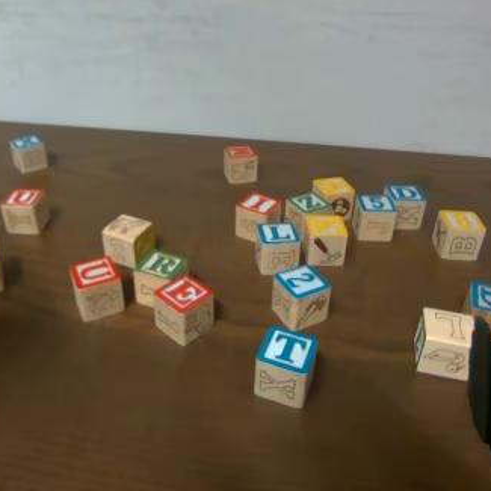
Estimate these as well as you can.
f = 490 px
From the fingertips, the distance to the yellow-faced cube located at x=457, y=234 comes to 35.9 cm.
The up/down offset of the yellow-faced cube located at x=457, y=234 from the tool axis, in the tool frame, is 10.7 cm down.
